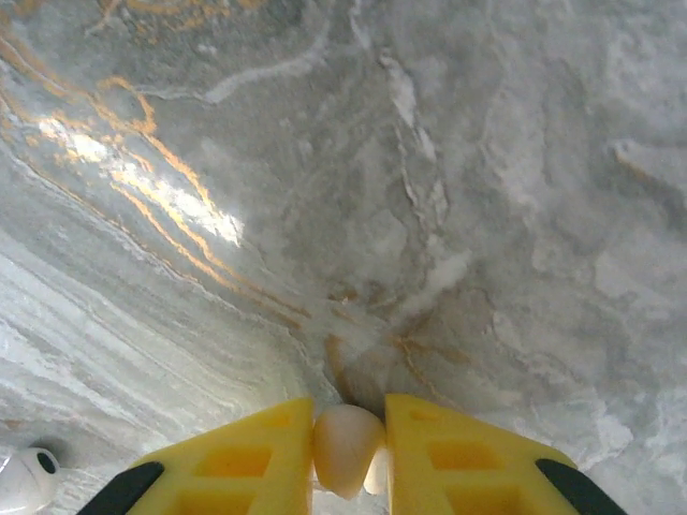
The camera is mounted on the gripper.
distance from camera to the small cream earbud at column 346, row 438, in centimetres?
The depth is 8.4 centimeters.

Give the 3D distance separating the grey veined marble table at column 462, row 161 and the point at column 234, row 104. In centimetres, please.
Best guess: 3.7 centimeters.

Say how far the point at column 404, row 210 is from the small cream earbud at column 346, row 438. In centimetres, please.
Approximately 4.7 centimeters.

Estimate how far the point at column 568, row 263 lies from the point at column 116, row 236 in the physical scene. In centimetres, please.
approx 8.2 centimeters

